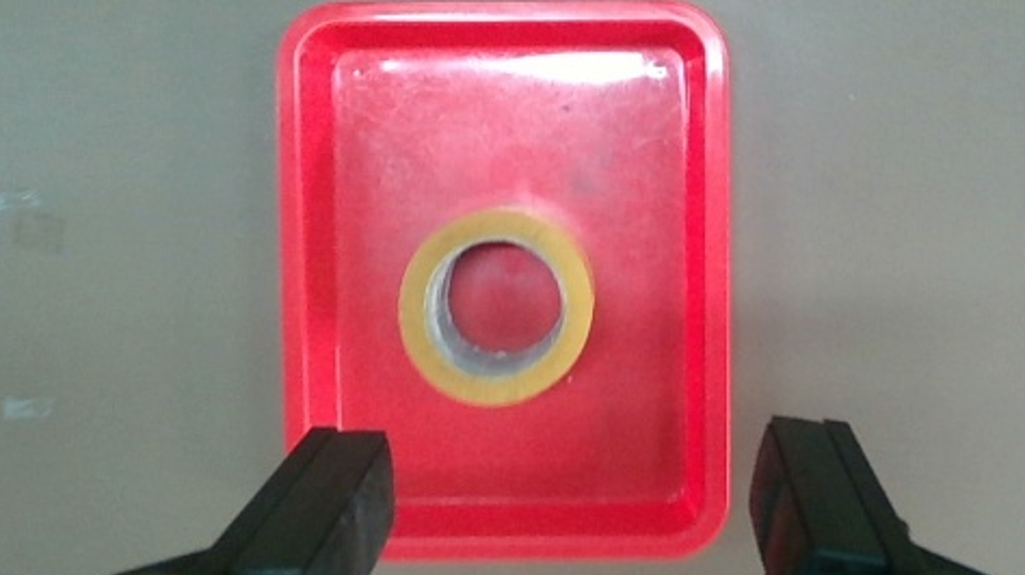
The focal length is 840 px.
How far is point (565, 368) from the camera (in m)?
0.479
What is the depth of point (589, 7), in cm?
49.4
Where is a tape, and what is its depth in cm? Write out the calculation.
Pixel: (481, 377)
Endpoints: (496, 208), (496, 405)
Size in pixels = 405 − 208 = 197 px
True size ≈ 11.3 cm
Distance = focal length × true size / size in pixels = 840 × 11.3 / 197 = 48.2 cm
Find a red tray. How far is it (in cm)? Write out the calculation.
Pixel: (576, 113)
Endpoints: (502, 3), (507, 556)
Size in pixels = √((507 − 502)² + (556 − 3)²) = 553 px
True size ≈ 33.3 cm
Distance = focal length × true size / size in pixels = 840 × 33.3 / 553 = 50.6 cm
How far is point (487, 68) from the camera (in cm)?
51.8
